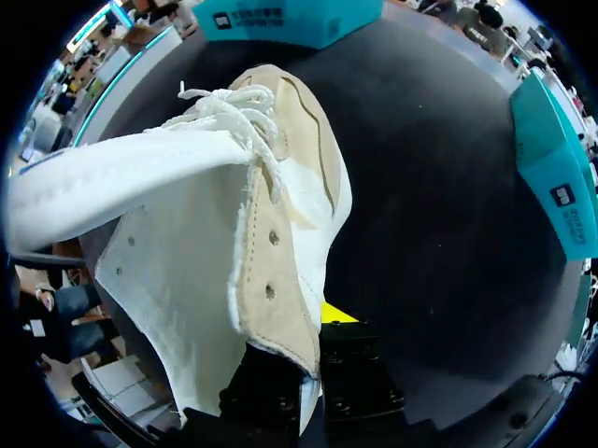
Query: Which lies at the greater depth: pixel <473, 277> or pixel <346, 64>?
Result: Pixel <346, 64>
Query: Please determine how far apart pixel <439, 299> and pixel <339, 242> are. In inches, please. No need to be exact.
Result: 5 in
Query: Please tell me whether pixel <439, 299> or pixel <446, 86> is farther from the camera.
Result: Pixel <446, 86>
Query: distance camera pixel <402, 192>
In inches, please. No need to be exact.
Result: 8 in
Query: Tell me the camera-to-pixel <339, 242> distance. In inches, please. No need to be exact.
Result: 8 in
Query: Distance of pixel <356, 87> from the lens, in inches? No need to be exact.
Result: 9 in
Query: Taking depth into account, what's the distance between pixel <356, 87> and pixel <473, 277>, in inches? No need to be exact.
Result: 12 in
